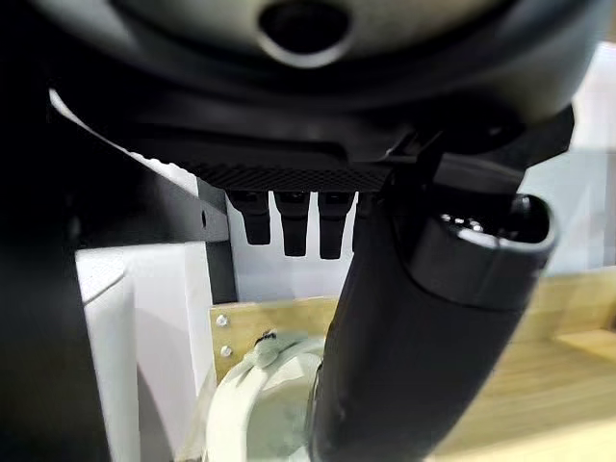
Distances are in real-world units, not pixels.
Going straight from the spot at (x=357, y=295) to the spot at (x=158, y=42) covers 56 mm.
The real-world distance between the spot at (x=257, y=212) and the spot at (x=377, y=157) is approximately 107 mm.
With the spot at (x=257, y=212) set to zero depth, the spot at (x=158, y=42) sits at -113 mm.
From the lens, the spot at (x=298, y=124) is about 52 mm away.
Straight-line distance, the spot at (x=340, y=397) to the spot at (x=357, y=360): 14 mm.
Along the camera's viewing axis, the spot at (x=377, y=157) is 58 mm out.
